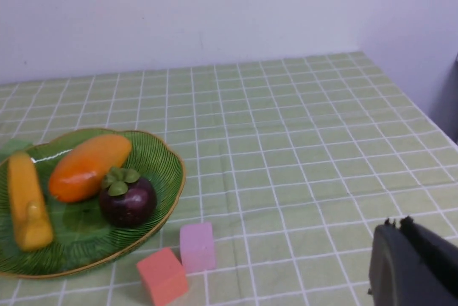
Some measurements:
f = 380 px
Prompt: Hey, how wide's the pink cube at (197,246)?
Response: roughly 1.4 in

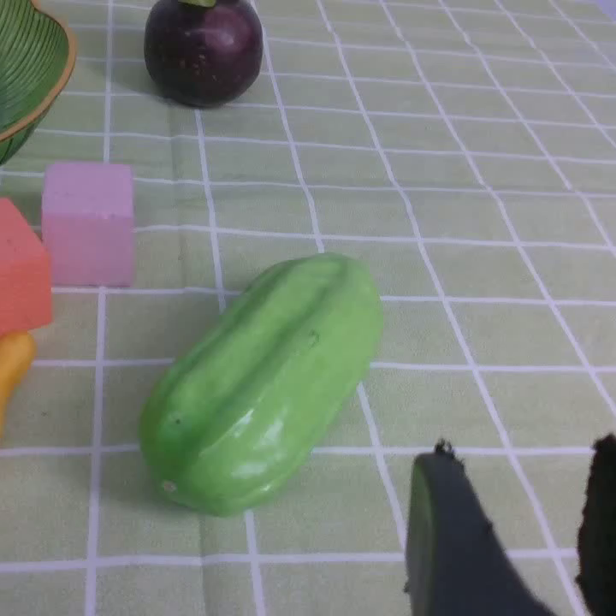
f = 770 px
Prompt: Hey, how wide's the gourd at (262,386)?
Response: roughly 1.9 in

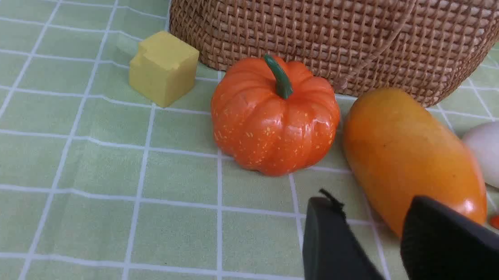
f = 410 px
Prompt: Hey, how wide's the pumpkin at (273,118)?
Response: roughly 3.1 in

